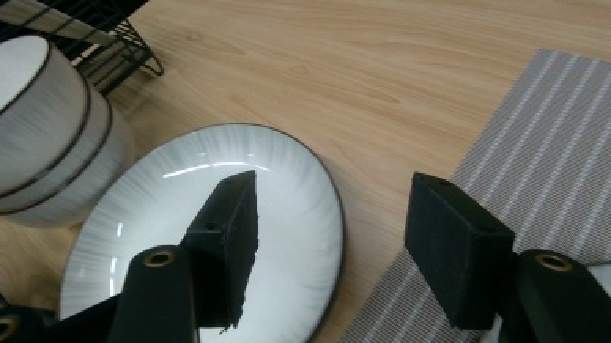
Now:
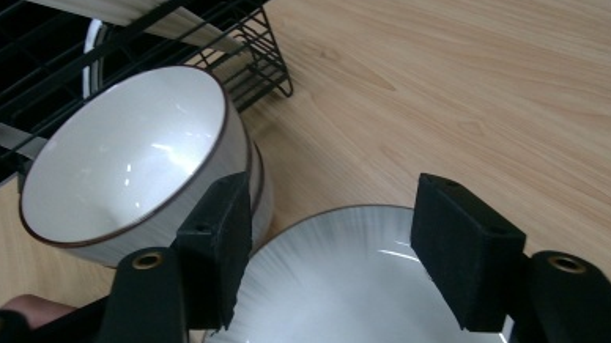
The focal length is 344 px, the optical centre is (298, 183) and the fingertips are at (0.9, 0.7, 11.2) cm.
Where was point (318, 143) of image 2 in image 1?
[184, 105]
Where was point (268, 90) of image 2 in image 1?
[134, 69]
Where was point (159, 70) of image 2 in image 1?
[3, 44]
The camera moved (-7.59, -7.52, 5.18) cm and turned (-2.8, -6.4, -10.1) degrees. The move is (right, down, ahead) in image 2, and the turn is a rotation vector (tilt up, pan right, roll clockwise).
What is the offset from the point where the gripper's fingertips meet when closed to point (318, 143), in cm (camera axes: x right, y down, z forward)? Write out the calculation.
Match in image 1: (184, 105)
Lens distortion: small
Without the rotation = (184, 105) rotated by (2.8, 6.4, 10.1) degrees = (240, 74)
Shift in x = 240 - 318 = -78 px
Pixels from centre = 240 - 298 = -58 px
Depth = (focal length * move right - pixels from centre * move ahead) / shift = (344 * (-7.59) - (-58) * 5.18) / (-78) = (-2610.96 - (-300.44)) / (-78) = -2310.52 / (-78) = 29.6 cm
Right of the camera = (x - centre x) * depth / focal length = (318 - 298) * 29.6 / 344 = 1.7 cm
Down from the camera = (y - centre y) * depth / focal length = (143 - 183) * 29.6 / 344 = -3.4 cm
From the fingertips = (right, down, depth) - fingertips = (1.7, -3.4, 29.6) - (0.9, 0.7, 11.2) = (0.8, -4.1, 18.4) cm
Would the fingertips close on that exact spot? no
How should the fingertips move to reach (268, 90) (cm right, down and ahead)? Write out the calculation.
Match in image 1: (134, 69)
Lens distortion: small
Without the rotation = (134, 69) rotated by (2.8, 6.4, 10.1) degrees = (199, 32)
Shift in x = 199 - 268 = -69 px
Pixels from centre = 199 - 298 = -99 px
Depth = (focal length * move right - pixels from centre * move ahead) / shift = (344 * (-7.59) - (-99) * 5.18) / (-69) = (-2610.96 - (-512.82)) / (-69) = -2098.14 / (-69) = 30.4 cm
Right of the camera = (x - centre x) * depth / focal length = (268 - 298) * 30.4 / 344 = -2.7 cm
Down from the camera = (y - centre y) * depth / focal length = (90 - 183) * 30.4 / 344 = -8.2 cm
From the fingertips = (right, down, depth) - fingertips = (-2.7, -8.2, 30.4) - (0.9, 0.7, 11.2) = (-3.6, -8.9, 19.2) cm
Would the fingertips close on that exact spot? no
